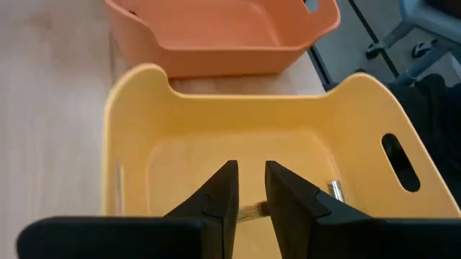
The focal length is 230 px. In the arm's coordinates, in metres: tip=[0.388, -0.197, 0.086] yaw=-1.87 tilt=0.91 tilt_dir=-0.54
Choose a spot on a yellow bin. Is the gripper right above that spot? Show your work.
Yellow bin: pixel (175, 133)
Spot straight below the gripper: (212, 210)
Gap right in the image ≈ -0.035 m
Gap up in the image ≈ 0.057 m
Image right, in the arm's axes = (cos(yaw), sin(yaw)) = (cos(-1.87), sin(-1.87)) = (-0.295, -0.956)
Image up, in the arm's axes = (-sin(yaw), cos(yaw)) = (0.956, -0.295)
Move = gap right · image right + gap up · image up = -0.035 · (-0.295, -0.956) + 0.057 · (0.956, -0.295) = (0.065, 0.017) m
Target = tip + move = (0.388, -0.197) + (0.065, 0.017) = (0.453, -0.180) m
Distance to move = √(0.065² + 0.017²) = 0.067 m
Lined up (within 0.02 m)? 0.067 ≥ 0.02, so no
